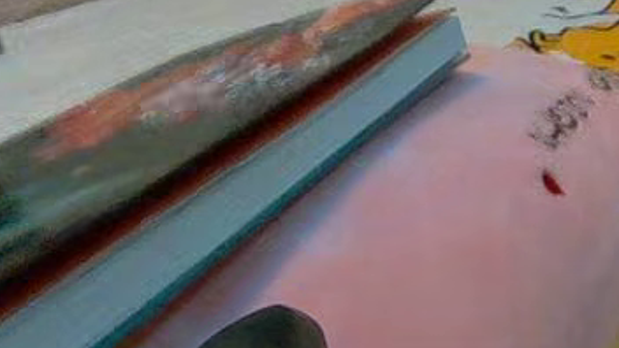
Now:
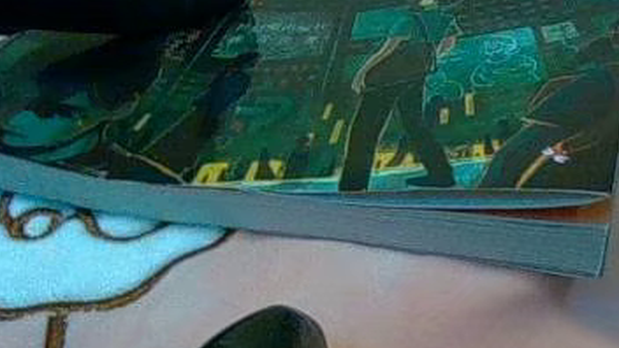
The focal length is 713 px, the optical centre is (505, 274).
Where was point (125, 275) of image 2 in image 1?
out of view
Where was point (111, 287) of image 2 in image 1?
out of view
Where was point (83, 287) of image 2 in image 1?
out of view
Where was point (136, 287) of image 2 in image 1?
out of view
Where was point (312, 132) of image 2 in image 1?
out of view
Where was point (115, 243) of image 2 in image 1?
out of view
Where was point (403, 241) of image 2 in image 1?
out of view
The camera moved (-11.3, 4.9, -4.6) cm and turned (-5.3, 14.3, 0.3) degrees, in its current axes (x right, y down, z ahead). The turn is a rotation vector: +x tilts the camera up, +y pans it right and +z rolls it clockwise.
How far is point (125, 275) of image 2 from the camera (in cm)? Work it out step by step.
In image 1: out of view, so can't triangulate
Estimated depth ≈ 13.7 cm
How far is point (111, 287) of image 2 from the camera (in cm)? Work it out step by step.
In image 1: out of view, so can't triangulate
Estimated depth ≈ 13.5 cm
